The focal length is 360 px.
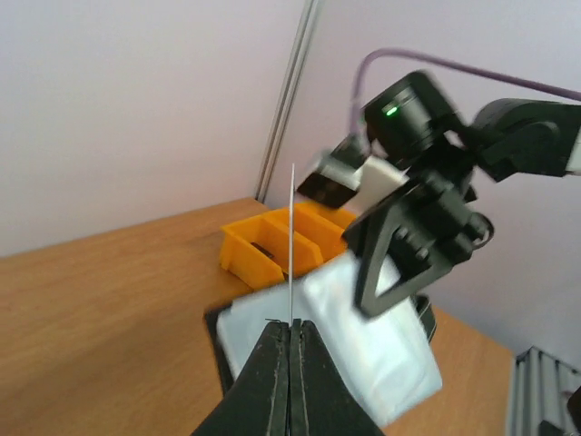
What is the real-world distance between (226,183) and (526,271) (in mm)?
680

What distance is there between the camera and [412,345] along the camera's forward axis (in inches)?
9.22

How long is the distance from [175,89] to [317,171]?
0.473m

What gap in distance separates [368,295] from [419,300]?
0.061 meters

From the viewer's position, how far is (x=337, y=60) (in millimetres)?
817

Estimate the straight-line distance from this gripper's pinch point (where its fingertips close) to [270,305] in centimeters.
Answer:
12.7

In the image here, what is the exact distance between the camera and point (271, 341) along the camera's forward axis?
80 millimetres

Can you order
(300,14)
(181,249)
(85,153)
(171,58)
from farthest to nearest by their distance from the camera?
(300,14)
(181,249)
(171,58)
(85,153)

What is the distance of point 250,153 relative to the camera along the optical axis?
0.905 metres

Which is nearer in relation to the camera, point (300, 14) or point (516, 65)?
point (516, 65)

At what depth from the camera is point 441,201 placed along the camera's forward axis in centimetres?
24.7

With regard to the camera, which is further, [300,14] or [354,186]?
[300,14]

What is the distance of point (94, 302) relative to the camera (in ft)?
1.659

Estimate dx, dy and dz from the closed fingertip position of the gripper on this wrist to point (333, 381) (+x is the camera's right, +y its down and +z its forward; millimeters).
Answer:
(8, -4, -32)

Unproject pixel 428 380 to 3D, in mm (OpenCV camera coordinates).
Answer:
(91, 106, 227)

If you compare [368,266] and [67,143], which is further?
[67,143]

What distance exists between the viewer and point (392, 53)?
0.734 meters

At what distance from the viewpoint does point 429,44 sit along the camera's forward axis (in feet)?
2.319

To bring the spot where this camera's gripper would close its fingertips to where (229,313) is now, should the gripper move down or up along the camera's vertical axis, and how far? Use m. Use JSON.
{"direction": "down", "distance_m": 0.026}

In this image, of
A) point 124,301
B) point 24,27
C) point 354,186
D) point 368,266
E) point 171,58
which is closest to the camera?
point 368,266

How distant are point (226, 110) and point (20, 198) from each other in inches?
16.37

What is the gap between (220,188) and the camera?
87.6 cm

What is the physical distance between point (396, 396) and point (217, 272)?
1.556ft

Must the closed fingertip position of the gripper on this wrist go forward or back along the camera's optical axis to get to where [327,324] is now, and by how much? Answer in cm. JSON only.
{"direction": "forward", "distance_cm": 11.9}

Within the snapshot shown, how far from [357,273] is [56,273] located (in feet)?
1.622

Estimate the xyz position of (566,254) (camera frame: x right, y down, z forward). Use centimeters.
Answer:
(51.8, 7.3, 65.5)

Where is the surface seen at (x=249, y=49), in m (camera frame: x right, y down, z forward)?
(-0.080, -0.346, 0.739)
